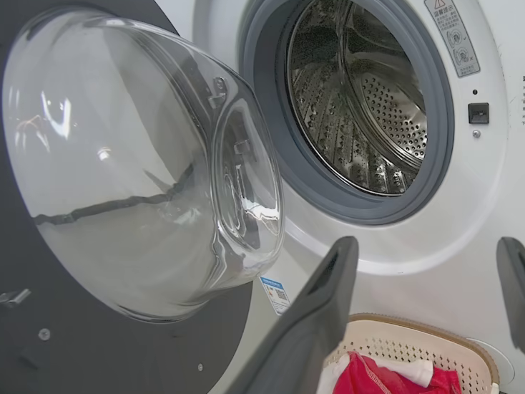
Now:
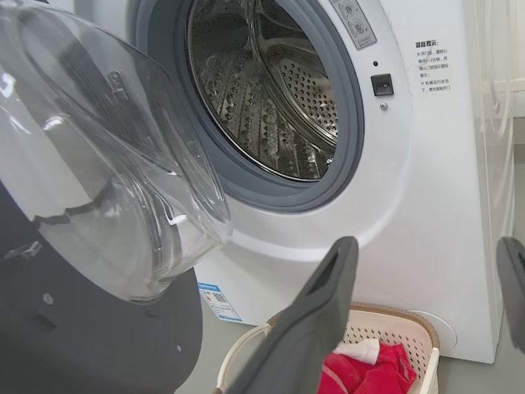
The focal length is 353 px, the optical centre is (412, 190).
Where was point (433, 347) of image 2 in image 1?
[492, 382]
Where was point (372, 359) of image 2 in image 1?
[425, 382]
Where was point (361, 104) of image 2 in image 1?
[453, 129]
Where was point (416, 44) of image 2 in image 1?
[524, 78]
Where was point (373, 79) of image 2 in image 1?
[470, 106]
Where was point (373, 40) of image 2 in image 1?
[477, 69]
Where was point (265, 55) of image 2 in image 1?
[349, 68]
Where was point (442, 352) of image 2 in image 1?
[500, 388]
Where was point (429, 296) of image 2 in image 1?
[493, 328]
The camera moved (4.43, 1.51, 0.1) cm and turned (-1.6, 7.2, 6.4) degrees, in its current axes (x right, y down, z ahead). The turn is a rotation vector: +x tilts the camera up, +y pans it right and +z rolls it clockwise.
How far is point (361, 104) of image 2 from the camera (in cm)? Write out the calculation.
In image 1: (453, 129)
Lens distortion: small
With the camera's turn undone = (453, 129) rotated by (1.6, -7.2, -6.4) degrees = (401, 117)
Disparity in x = 401 − 361 = 40 px
Pixels from centre = 401 − 412 = -11 px
Depth = (focal length × move right − pixels from centre × move ahead) ÷ disparity = (353 × 4.43 − (-11) × 0.1) ÷ 40 = (1563.79 − (-1.1)) ÷ 40 = 1564.89 ÷ 40 = 39.1 cm
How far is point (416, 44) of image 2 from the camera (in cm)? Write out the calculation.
In image 1: (524, 78)
Lens distortion: small
With the camera's turn undone = (524, 78) rotated by (1.6, -7.2, -6.4) degrees = (464, 61)
Disparity in x = 464 − 416 = 48 px
Pixels from centre = 464 − 412 = 52 px
Depth = (focal length × move right − pixels from centre × move ahead) ÷ disparity = (353 × 4.43 − 52 × 0.1) ÷ 48 = (1563.79 − 5.2) ÷ 48 = 1558.59 ÷ 48 = 32.5 cm
